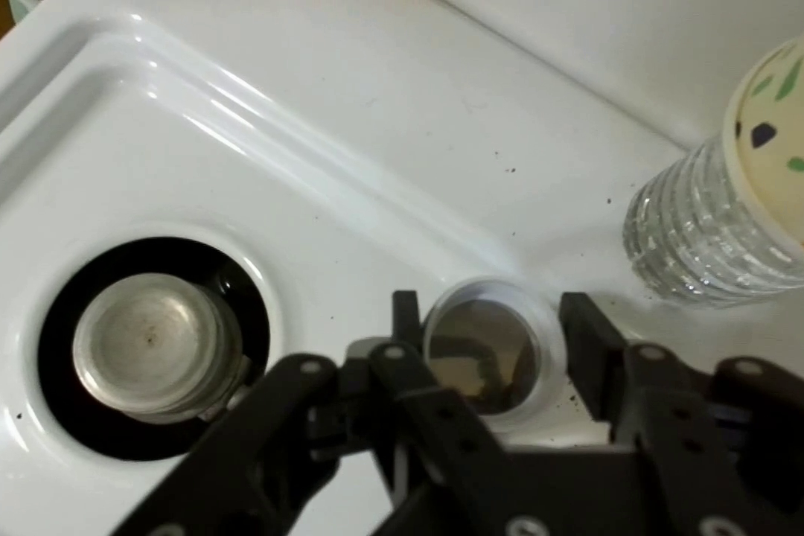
The horizontal direction the round grey lid near (153, 341) must move in the image to reach the white stove near (342, 138) is right.
In this shot, the vertical image direction of the round grey lid near (153, 341) with respect to the white stove near (342, 138) is down.
